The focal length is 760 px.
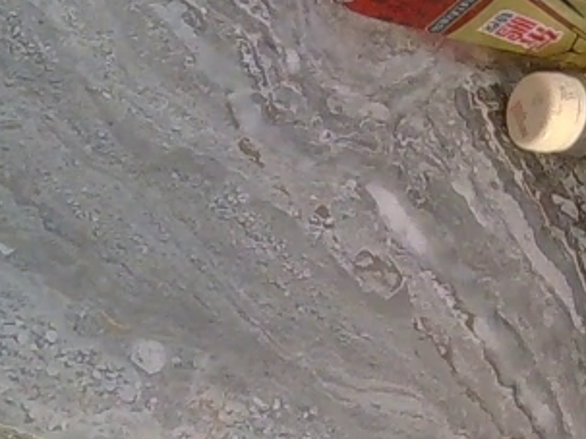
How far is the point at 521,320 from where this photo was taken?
30.6cm

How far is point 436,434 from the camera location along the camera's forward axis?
0.265m

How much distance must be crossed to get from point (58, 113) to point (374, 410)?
0.141 m

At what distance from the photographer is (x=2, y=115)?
0.744 feet

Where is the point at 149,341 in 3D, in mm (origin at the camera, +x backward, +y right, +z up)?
(-225, -43, -37)

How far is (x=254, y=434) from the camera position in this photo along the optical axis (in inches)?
9.08

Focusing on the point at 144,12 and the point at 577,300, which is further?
the point at 577,300

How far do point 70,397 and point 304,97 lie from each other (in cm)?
14.1

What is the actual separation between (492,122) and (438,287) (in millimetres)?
88

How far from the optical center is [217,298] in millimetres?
241

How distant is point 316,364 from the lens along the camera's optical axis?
0.823 ft

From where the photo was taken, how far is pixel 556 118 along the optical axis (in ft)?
1.016

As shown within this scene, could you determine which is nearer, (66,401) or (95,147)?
(66,401)

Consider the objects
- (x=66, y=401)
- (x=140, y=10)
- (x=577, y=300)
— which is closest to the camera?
(x=66, y=401)

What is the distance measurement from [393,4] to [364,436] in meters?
0.161

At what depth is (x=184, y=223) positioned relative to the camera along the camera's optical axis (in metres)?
0.245

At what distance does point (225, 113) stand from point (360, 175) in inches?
2.24

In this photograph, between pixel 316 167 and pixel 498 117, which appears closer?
pixel 316 167

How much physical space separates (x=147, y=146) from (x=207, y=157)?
0.069ft

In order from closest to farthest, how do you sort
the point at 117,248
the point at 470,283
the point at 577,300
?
the point at 117,248, the point at 470,283, the point at 577,300

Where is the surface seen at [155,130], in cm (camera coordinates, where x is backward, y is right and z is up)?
(-25.1, -4.5, 2.9)

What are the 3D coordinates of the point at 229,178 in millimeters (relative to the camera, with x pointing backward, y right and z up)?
(-259, -22, 13)

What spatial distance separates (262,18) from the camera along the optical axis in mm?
291
